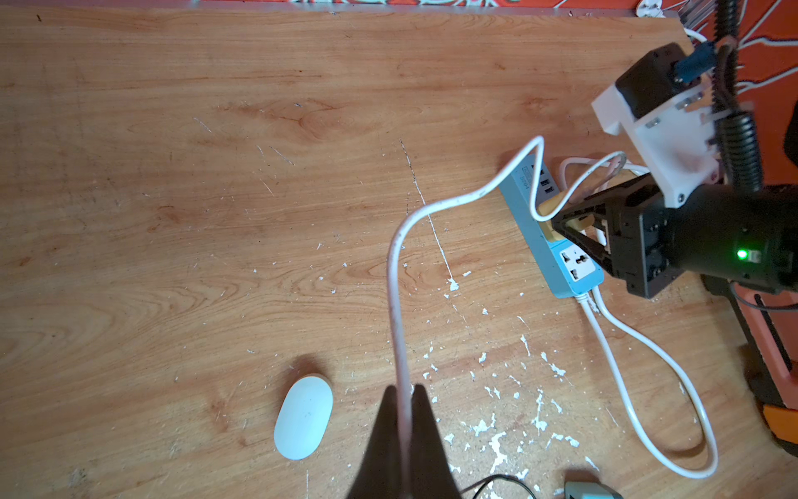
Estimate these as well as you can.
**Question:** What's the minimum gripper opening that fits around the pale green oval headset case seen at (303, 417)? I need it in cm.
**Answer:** 4.1 centimetres.

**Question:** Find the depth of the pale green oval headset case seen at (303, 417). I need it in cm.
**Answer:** 23.3 centimetres.

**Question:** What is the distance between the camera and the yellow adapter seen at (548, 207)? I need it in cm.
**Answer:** 30.3 centimetres.

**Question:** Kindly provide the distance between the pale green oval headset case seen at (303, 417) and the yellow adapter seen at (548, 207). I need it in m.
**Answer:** 0.303 metres.

